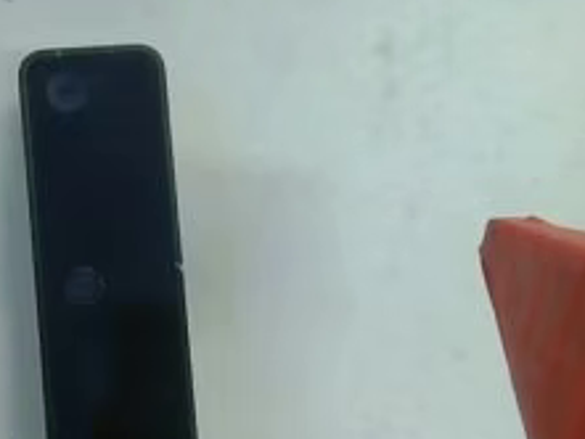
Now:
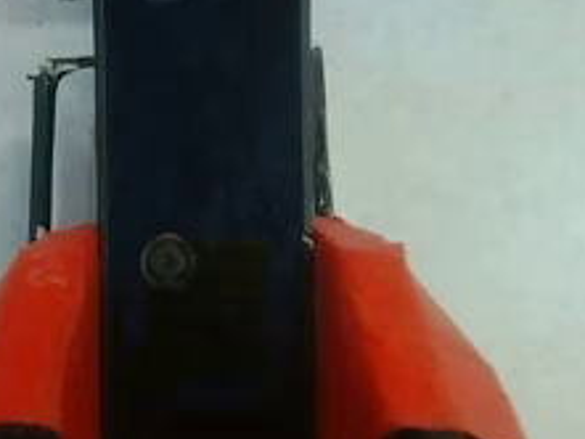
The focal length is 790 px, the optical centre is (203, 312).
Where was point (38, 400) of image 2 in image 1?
on the gripper
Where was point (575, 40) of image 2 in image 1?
out of view
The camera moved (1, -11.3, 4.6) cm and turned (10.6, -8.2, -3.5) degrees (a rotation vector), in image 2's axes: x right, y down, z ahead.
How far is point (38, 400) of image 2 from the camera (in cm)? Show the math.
Match in image 1: it moves with the camera, so can't triangulate
Depth ~ 7.8 cm
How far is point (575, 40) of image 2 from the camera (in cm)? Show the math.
Match in image 1: out of view, so can't triangulate
Depth ~ 14.4 cm
